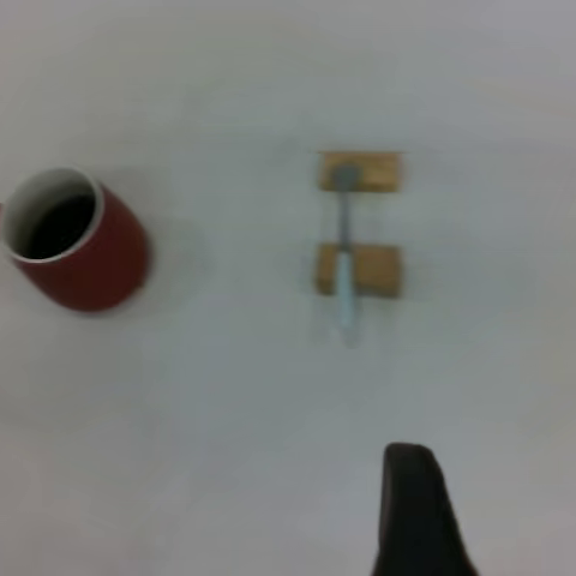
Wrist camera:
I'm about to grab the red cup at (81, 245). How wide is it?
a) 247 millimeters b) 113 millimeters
b)
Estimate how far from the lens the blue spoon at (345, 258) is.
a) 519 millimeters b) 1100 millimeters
a)
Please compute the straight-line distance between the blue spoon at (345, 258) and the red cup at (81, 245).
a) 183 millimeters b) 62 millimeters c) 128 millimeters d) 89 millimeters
a)
